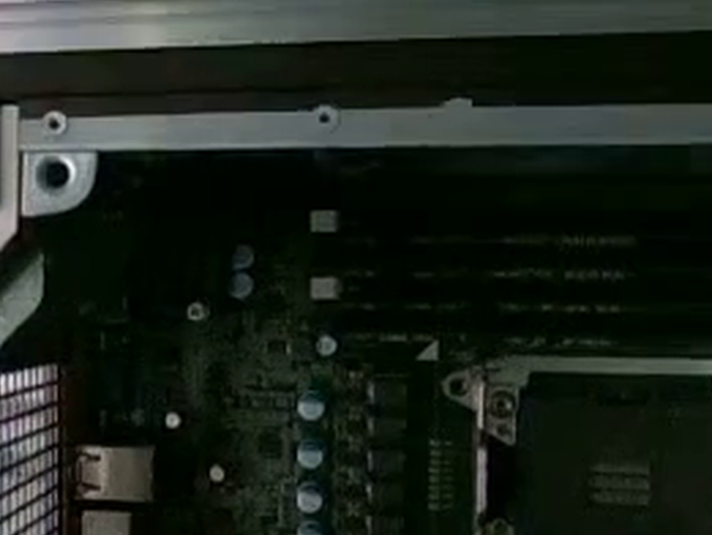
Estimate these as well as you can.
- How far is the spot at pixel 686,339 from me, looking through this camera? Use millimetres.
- 339 mm
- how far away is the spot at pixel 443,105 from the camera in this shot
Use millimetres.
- 195 mm
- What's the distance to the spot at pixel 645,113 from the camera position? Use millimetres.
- 194 mm
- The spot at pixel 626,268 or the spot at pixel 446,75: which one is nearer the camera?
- the spot at pixel 446,75
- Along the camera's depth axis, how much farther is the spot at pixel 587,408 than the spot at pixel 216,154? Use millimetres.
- 130 mm
